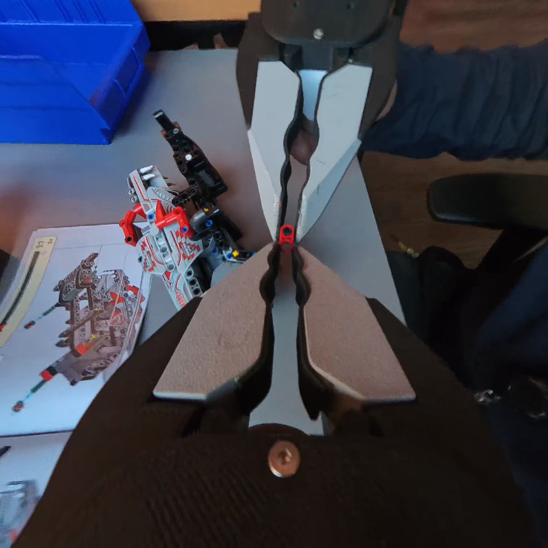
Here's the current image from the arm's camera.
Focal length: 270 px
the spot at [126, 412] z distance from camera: 0.063 m.
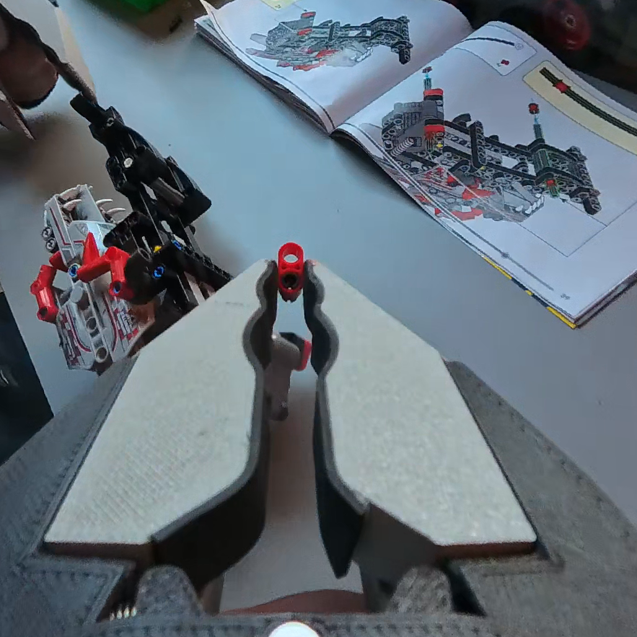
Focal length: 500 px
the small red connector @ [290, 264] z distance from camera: 0.140 m.
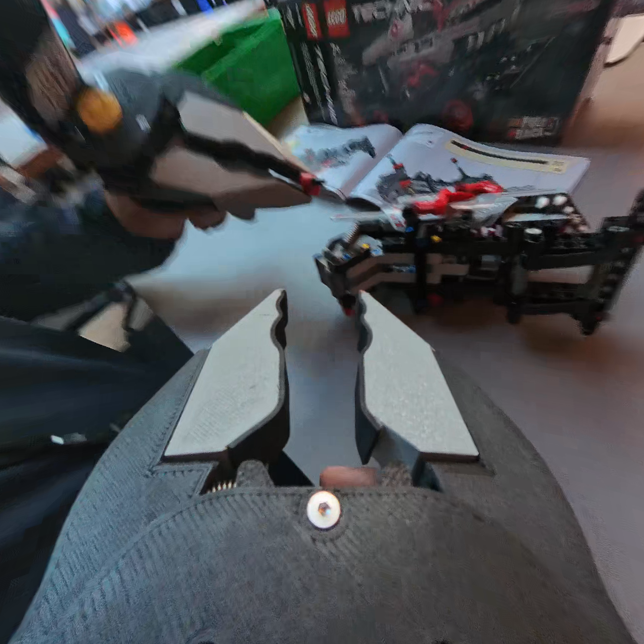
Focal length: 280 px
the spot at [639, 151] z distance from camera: 0.238 m.
